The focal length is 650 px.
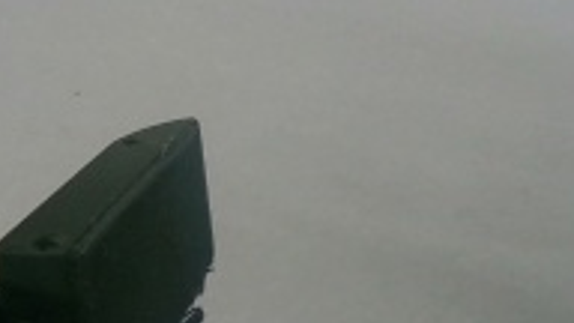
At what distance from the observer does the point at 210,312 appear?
150mm

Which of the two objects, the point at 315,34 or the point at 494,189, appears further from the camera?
the point at 315,34

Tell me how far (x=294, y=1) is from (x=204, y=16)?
0.027m

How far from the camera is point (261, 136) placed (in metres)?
0.173

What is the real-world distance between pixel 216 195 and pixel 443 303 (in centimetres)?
6.2

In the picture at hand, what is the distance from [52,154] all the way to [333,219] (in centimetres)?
7.8

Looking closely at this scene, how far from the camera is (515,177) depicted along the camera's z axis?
15.1 centimetres

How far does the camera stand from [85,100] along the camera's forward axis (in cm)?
19.2

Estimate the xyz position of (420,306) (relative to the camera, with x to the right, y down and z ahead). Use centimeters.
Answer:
(2.9, 3.2, 14.0)

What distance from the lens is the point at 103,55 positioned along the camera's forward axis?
20.1cm

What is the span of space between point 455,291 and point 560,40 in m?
0.079

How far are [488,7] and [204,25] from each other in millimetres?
83

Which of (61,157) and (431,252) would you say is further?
(61,157)

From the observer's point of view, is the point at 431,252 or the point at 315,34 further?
the point at 315,34

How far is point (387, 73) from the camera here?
0.176 meters

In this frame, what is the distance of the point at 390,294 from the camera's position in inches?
5.62

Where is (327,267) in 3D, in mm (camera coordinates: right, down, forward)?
(10, 24, 150)

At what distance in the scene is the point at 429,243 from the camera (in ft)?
0.482

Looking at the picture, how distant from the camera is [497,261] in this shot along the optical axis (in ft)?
0.462

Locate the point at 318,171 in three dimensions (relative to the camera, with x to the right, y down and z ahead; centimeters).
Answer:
(0.8, 0.3, 16.4)

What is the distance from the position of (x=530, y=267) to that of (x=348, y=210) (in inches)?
1.76
